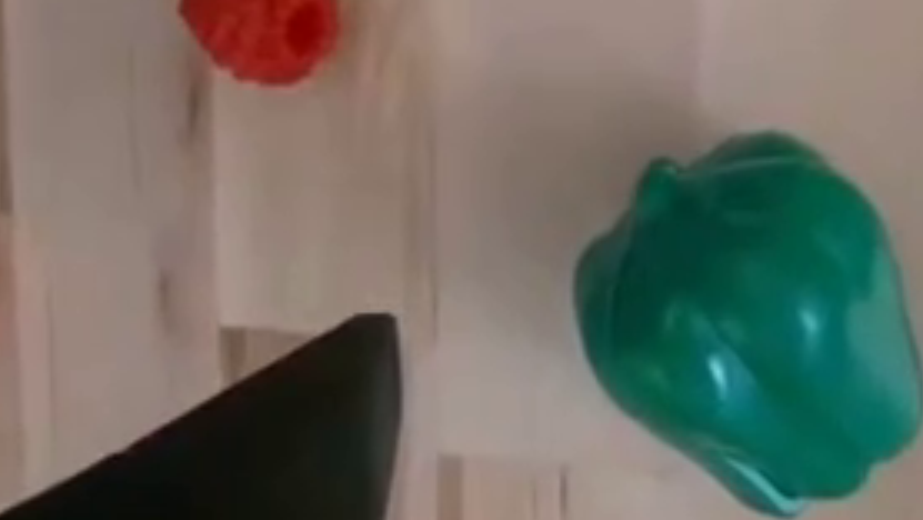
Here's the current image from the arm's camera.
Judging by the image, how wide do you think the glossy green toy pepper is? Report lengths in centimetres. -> 5 cm
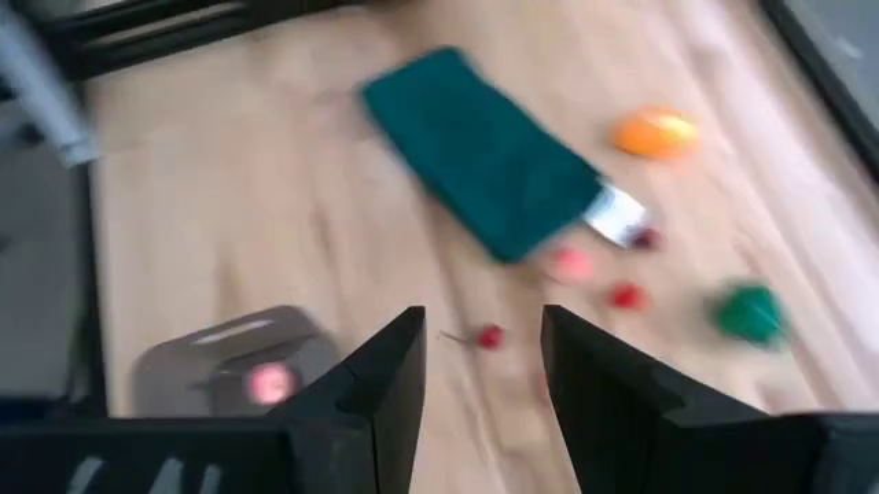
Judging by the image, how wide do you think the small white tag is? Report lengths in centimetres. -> 5 cm
